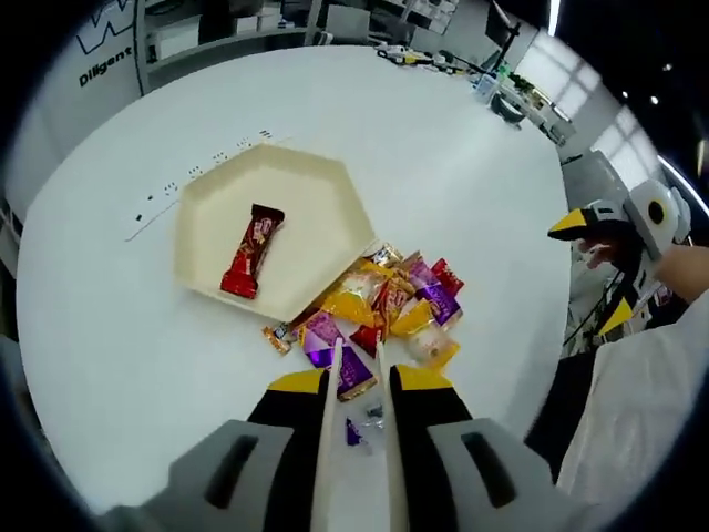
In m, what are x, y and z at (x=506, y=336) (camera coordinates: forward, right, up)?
(0.251, 0.193, -0.093)

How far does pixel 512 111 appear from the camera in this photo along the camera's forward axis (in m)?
0.70

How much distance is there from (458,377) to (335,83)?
0.65 m

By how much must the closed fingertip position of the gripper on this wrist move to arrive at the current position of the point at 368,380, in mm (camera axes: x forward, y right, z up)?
(63, 11, -51)

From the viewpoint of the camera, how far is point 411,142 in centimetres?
38.4

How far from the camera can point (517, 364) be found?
0.775 feet

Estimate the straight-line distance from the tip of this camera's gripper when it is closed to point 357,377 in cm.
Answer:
7.6

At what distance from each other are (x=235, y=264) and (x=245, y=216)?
6.6cm

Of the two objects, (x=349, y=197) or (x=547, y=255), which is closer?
(x=349, y=197)

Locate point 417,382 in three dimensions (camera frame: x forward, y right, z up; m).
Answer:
(0.087, 0.024, -0.049)

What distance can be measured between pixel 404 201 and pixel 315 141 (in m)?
0.17

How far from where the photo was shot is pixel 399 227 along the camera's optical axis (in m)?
0.28

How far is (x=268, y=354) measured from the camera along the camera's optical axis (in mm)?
185

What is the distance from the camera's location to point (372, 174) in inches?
12.38

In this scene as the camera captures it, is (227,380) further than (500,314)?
No

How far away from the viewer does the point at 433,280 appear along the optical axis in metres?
0.24

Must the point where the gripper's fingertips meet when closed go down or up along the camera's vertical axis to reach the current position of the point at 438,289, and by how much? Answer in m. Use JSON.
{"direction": "up", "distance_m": 0.024}

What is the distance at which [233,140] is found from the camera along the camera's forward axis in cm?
28.8

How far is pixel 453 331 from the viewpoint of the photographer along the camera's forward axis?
0.24 metres

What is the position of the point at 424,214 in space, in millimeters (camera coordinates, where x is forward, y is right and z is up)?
(303, 89, 69)

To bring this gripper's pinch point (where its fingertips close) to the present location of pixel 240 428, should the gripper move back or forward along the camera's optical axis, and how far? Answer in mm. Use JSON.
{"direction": "back", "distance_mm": 72}

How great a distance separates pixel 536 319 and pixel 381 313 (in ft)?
0.86

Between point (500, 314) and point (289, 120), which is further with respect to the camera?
point (289, 120)

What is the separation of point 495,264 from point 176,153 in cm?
52.3

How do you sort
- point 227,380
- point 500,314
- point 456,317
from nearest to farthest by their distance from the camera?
point 227,380 → point 456,317 → point 500,314

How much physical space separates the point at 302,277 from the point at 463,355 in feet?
0.63

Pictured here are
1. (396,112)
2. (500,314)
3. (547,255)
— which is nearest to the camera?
(500,314)
